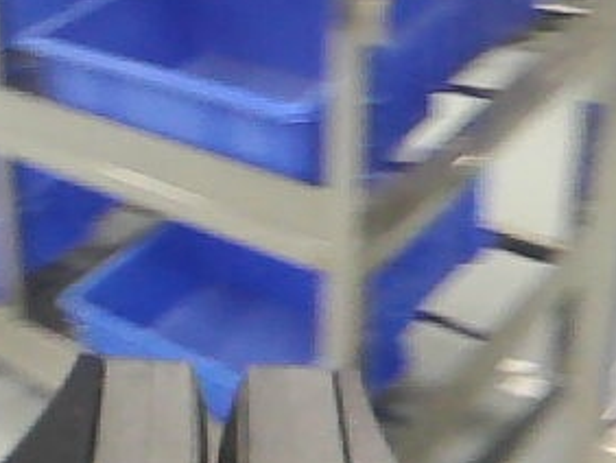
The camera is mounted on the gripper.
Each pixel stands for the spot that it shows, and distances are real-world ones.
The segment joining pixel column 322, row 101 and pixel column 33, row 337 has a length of 73 centimetres.
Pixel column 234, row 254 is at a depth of 174 centimetres.
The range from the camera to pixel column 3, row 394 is 181 centimetres.
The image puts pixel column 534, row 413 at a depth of 188 centimetres.
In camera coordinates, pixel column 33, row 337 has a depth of 167 centimetres.
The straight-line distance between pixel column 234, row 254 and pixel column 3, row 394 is 47 centimetres.
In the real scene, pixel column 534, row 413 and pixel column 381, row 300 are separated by 50 centimetres, point to point.
